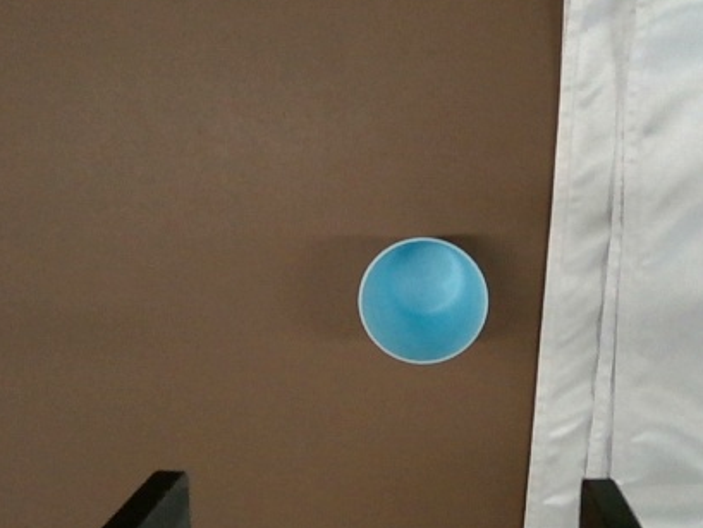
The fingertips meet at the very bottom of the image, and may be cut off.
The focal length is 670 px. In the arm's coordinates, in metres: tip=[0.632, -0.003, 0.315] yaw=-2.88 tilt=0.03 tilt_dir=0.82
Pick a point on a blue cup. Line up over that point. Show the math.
Blue cup: at (425, 291)
Going straight down, the gripper lands at: (426, 297)
Error right in the image ≈ -0.001 m
Error up in the image ≈ 0.004 m
Image right, in the arm's axes = (cos(yaw), sin(yaw)) = (cos(-2.88), sin(-2.88)) = (-0.966, -0.259)
Image up, in the arm's axes = (-sin(yaw), cos(yaw)) = (0.259, -0.966)
Move = error right × image right + error up × image up = -0.001 × (-0.966, -0.259) + 0.004 × (0.259, -0.966) = (0.002, -0.004) m
New position = tip + move = (0.632, -0.003) + (0.002, -0.004) = (0.634, -0.007) m
Length of the move = √(0.002² + (-0.004)²) = 0.004 m
Already lined up (within 0.02 m)? 0.004 < 0.02, so yes
